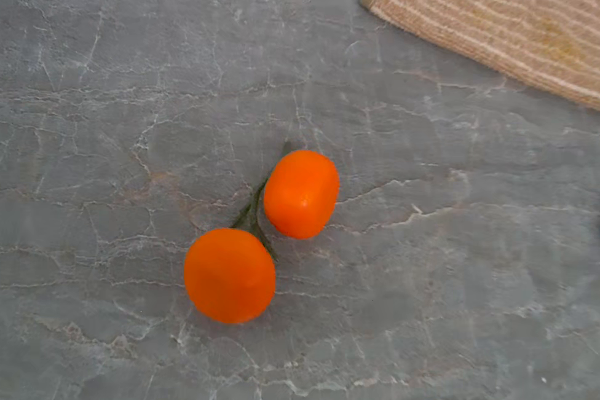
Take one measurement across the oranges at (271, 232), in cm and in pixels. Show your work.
Actual size ≈ 9.2 cm
Edges: (196, 308), (335, 169)
Apparent size = √((335 − 196)² + (308 − 169)²) = 197 px
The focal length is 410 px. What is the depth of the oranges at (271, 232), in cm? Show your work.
Distance = focal length × actual size ÷ apparent size = 410 × 9.2 ÷ 197 = 19.1 cm
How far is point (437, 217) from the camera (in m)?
0.245
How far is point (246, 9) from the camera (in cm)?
27.7
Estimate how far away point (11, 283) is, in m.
0.200
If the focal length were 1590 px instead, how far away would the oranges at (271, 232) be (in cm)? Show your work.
Distance = focal length × actual size ÷ apparent size = 1590 × 9.2 ÷ 197 = 74.3 cm
